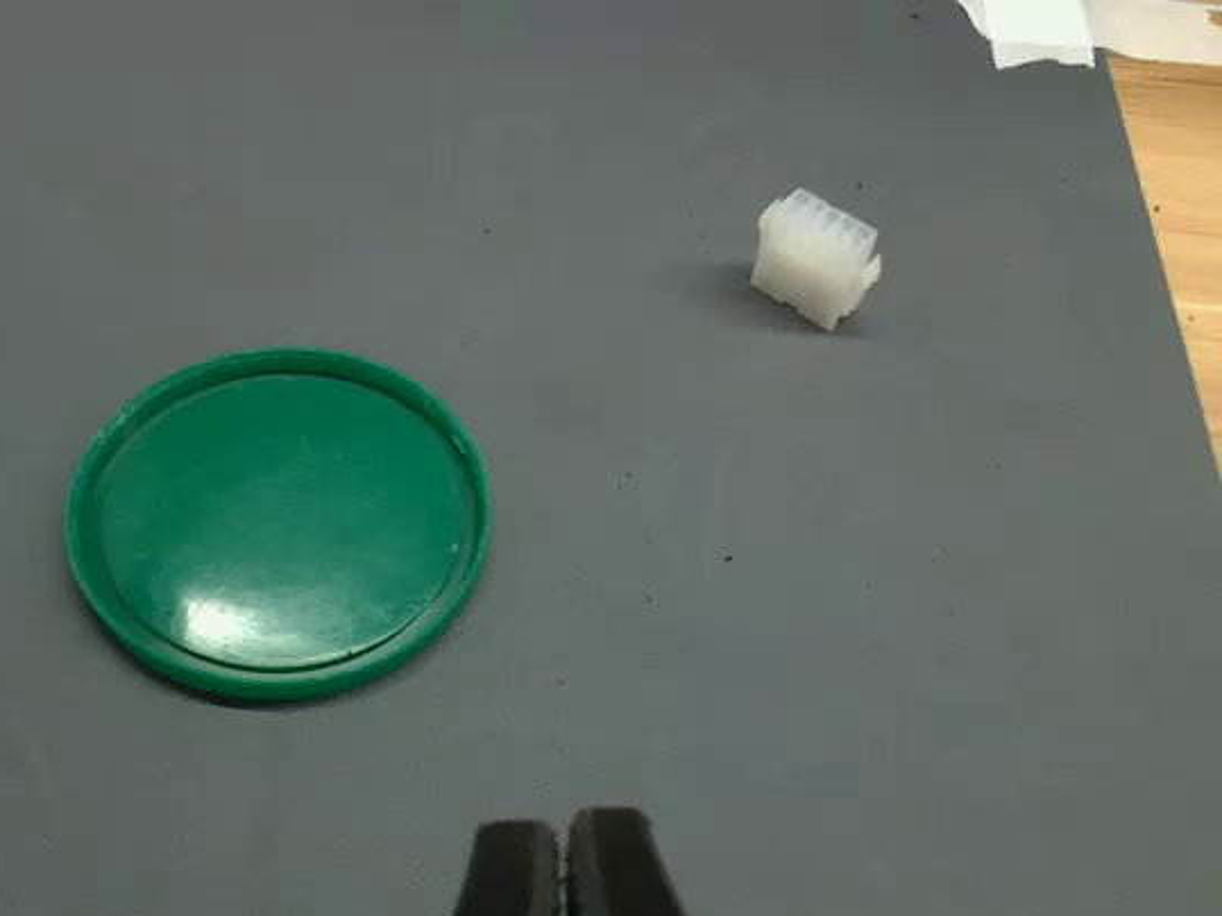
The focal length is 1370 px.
(1) Would the green lid seen at (279, 522) make it through a 6.7 inches-wide passage?
Solution: Yes.
(2) What's the distance from my viewpoint to the white terminal seen at (819, 255), in inches? Round it. Leave out the unit.
Solution: 13
(3) Before the grasp: does the white terminal seen at (819, 255) fit within a 3 inches grip aperture?
Solution: Yes.
(4) Tell me the distance from the viewpoint to the grey mat seen at (862, 681). Answer in inches. Round it. Leave out the unit.
Solution: 11
